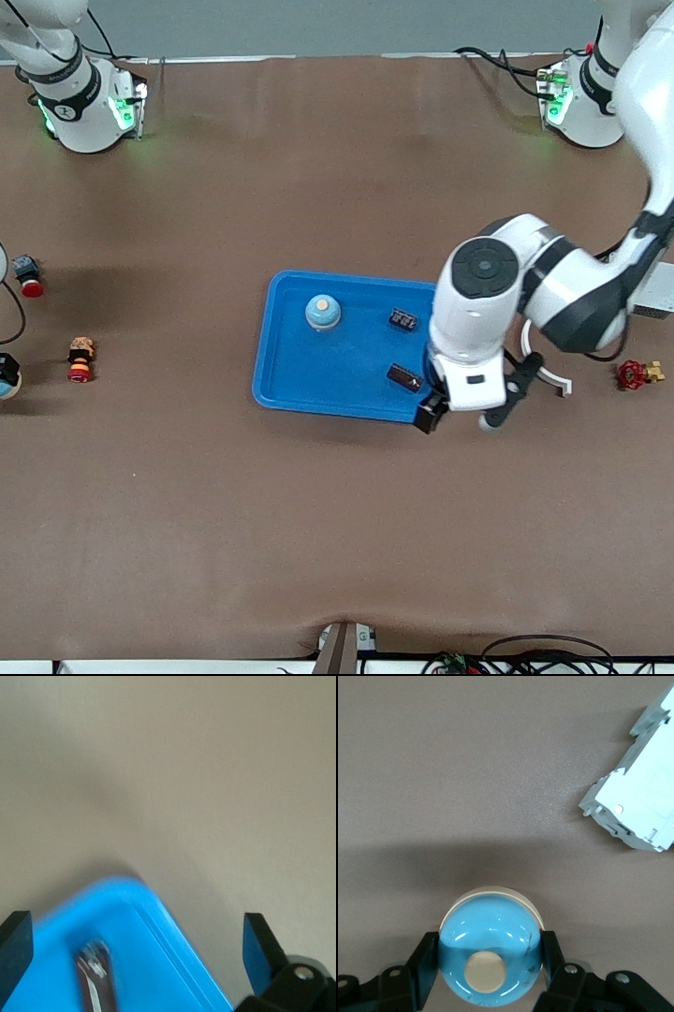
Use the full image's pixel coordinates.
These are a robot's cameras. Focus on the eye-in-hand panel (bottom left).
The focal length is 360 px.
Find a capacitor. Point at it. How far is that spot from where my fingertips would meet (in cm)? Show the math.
Where the fingertips would meet: at (137, 932), depth ≈ 16.4 cm
Capacitor: at (94, 975), depth ≈ 27.4 cm
Forward = object depth - fingertip depth = 27.4 - 16.4 = 11.0 cm
Right of the fingertips ≈ -4.0 cm
Down from the fingertips ≈ 7.5 cm
Distance = √(forward² + right² + down²) = √(11.0² + (-4.0)² + 7.5²) = 13.9 cm
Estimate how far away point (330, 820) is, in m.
0.317
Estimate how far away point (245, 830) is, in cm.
30.9
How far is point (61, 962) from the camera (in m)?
0.294
